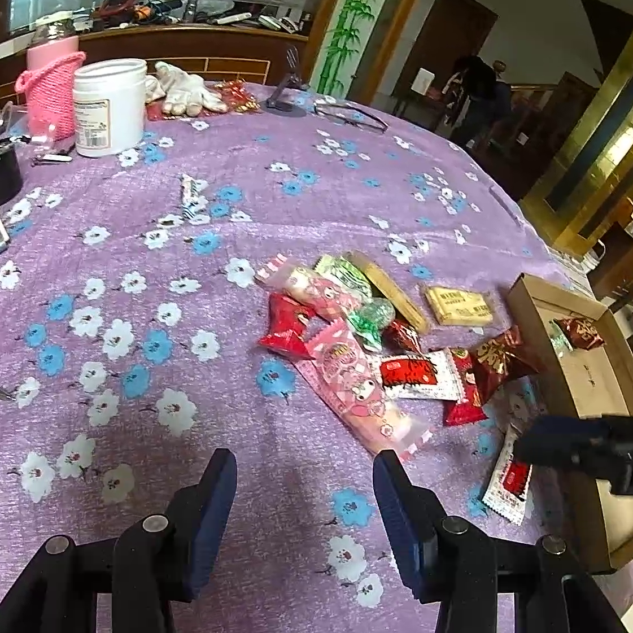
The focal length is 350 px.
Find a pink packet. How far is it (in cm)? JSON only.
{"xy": [330, 299], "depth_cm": 22.7}
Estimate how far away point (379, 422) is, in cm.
19.1
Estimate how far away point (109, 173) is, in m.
0.268
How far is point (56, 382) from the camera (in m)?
0.169
